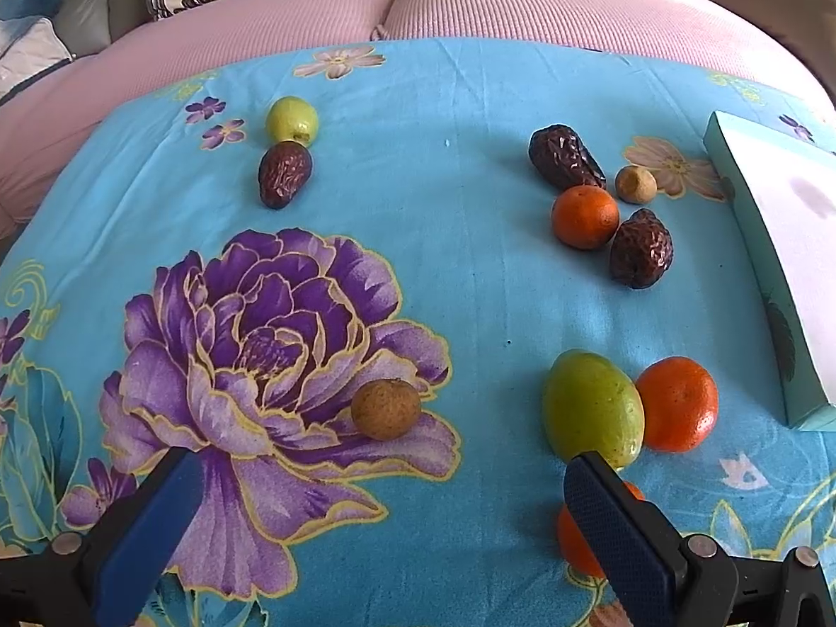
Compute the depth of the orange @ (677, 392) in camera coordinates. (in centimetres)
13.7cm

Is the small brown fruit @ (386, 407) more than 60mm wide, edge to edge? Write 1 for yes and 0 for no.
0

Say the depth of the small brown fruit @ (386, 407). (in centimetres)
15.7cm

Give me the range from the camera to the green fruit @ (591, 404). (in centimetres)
13.9cm

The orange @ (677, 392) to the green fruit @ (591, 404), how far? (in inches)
1.5in

